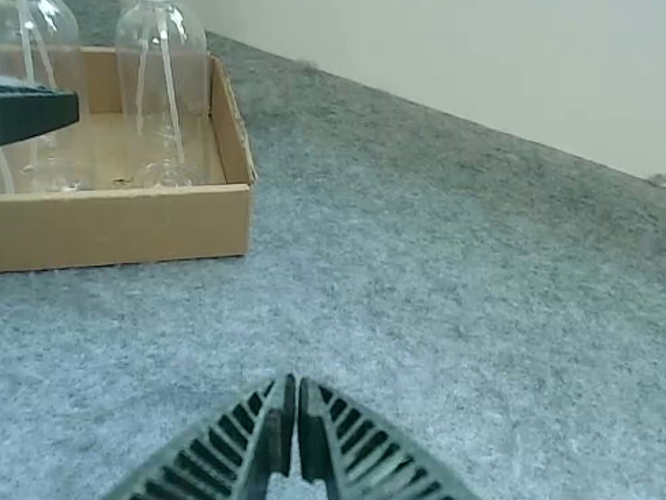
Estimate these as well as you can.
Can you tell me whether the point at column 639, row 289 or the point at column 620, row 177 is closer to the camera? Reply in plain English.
The point at column 639, row 289, I think.
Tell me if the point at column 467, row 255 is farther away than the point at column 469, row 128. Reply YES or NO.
NO.
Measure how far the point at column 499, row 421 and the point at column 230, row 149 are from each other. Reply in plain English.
Around 7.6 in.
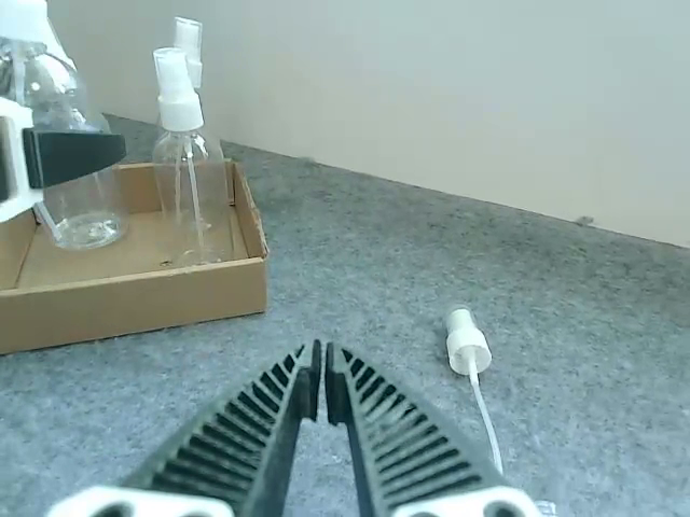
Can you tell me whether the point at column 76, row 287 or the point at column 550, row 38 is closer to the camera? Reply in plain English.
The point at column 76, row 287, I think.
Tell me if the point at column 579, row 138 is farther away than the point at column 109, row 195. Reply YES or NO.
YES.
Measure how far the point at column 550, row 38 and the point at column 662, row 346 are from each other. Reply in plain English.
Around 9.1 in.
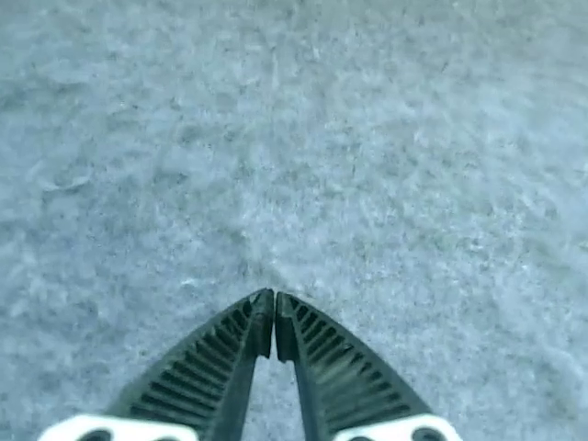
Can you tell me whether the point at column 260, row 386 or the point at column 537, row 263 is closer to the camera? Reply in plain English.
The point at column 260, row 386, I think.
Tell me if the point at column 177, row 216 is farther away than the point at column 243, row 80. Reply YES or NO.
NO.
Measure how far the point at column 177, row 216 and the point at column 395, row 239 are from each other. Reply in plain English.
Around 3.6 in.
